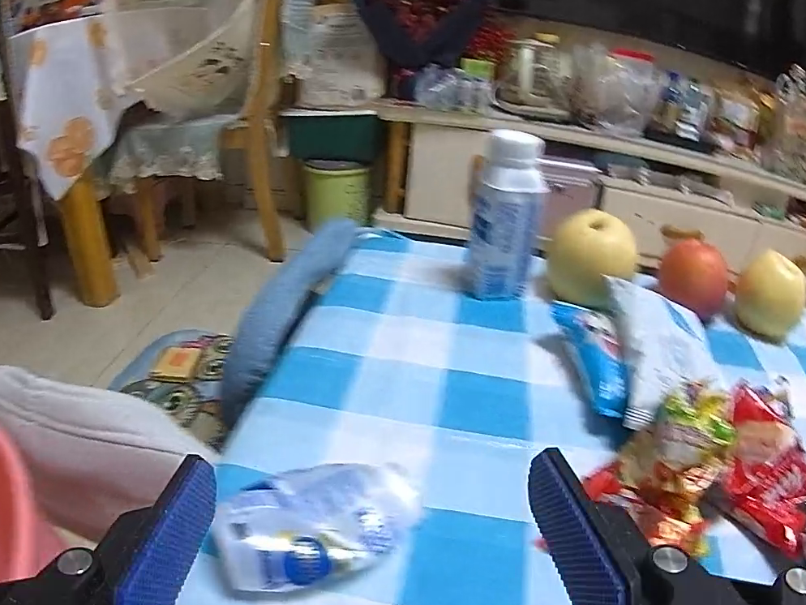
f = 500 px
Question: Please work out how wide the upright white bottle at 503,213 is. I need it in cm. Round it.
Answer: 5

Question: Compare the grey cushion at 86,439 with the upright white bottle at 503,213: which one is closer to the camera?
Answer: grey cushion

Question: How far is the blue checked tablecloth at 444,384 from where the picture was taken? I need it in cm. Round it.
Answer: 31

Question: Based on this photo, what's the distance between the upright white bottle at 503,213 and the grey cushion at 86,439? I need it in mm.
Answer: 327

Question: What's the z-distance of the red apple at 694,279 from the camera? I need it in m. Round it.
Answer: 0.36

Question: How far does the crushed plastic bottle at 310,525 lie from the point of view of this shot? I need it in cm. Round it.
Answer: 19

